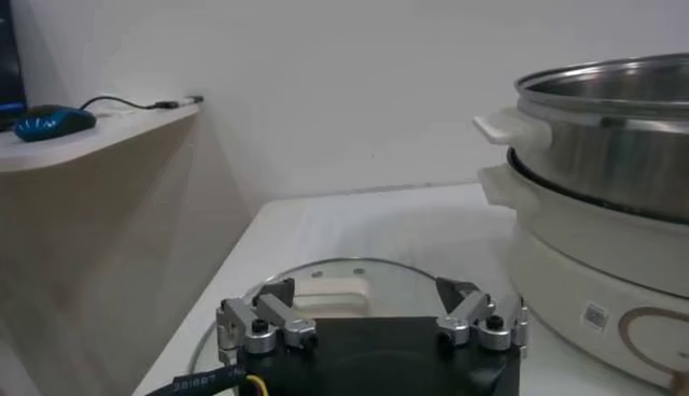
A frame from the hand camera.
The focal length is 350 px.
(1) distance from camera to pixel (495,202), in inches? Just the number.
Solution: 13.0
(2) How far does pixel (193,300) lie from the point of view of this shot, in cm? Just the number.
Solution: 86.1
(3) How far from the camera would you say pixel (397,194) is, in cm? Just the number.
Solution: 67.8
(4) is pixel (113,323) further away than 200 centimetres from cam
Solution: nope
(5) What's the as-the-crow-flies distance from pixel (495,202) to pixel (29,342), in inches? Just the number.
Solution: 49.8
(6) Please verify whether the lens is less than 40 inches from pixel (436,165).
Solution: yep
